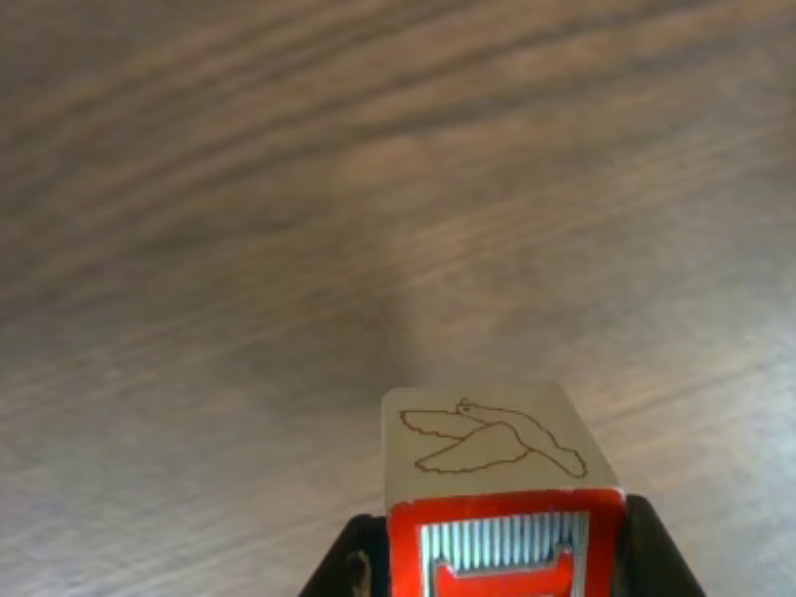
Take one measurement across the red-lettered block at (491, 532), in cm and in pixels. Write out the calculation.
Real span ≈ 2.8 cm
Opposite edges: (390, 536), (615, 528)
Span in pixels = √((615 − 390)² + (536 − 528)²) = 225 px
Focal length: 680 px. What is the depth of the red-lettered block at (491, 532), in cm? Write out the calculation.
Distance from the camera = focal length × real span ÷ span in pixels = 680 × 2.8 ÷ 225 = 8.5 cm
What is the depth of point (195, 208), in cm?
13.7
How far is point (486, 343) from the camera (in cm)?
14.7
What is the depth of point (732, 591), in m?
0.164
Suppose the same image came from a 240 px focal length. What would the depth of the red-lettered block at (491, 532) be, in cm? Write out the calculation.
Distance from the camera = focal length × real span ÷ span in pixels = 240 × 2.8 ÷ 225 = 3.0 cm
